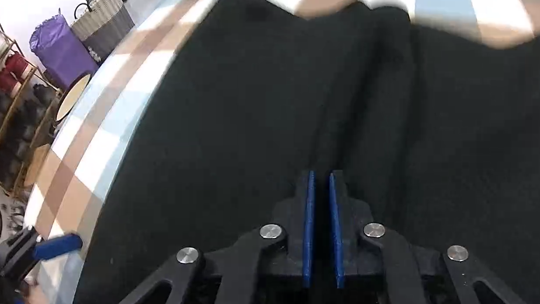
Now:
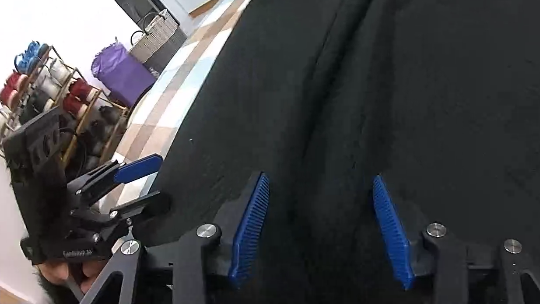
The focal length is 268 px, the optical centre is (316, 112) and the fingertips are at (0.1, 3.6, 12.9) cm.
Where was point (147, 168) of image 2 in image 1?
[63, 247]
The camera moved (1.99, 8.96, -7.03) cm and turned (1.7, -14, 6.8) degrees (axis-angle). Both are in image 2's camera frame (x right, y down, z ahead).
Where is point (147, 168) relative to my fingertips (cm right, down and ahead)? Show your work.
In image 1: (63, 247)
Lens distortion: too large to triangulate
Depth by eye ~ 22.6 cm
Right of the camera ~ -17.0 cm
Down from the camera ~ 5.7 cm
From the fingertips = (right, down, depth) - fingertips = (-17.0, 5.7, 22.6) - (0.1, 3.6, 12.9) = (-17.1, 2.1, 9.7) cm
Would closing now pinch that exact spot? no
